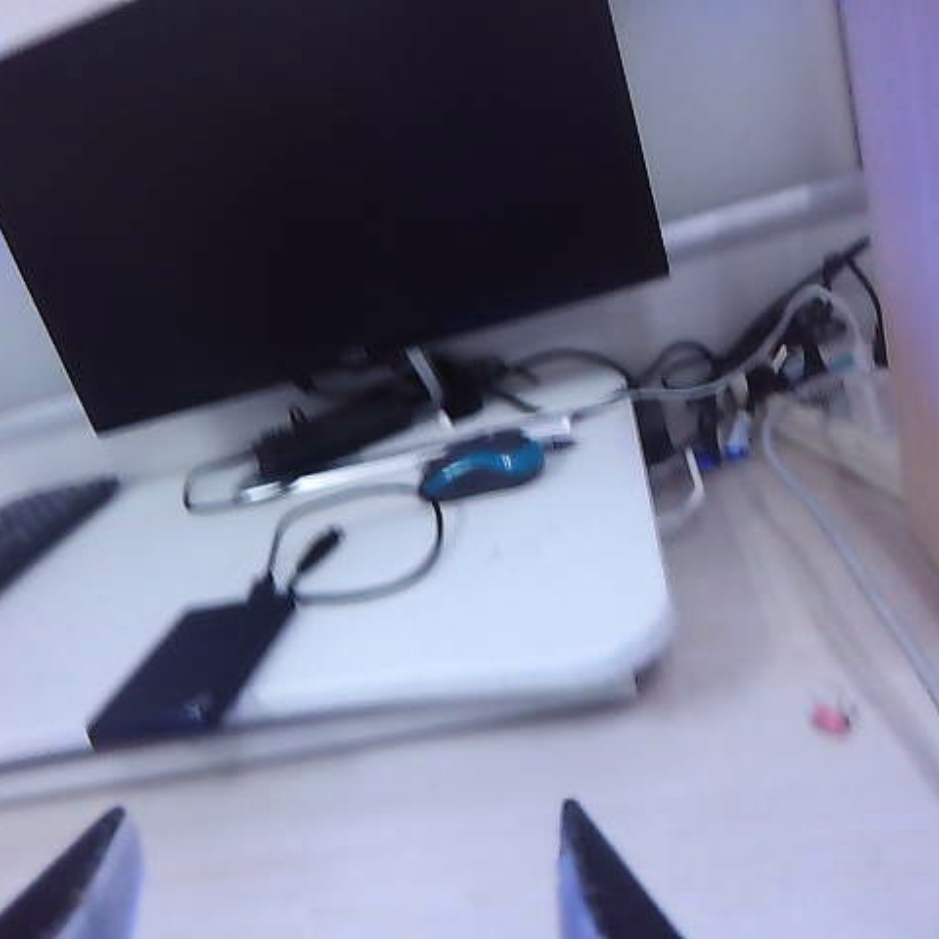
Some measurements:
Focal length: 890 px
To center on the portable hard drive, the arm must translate left.
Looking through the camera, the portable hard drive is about 50.6 centimeters away.
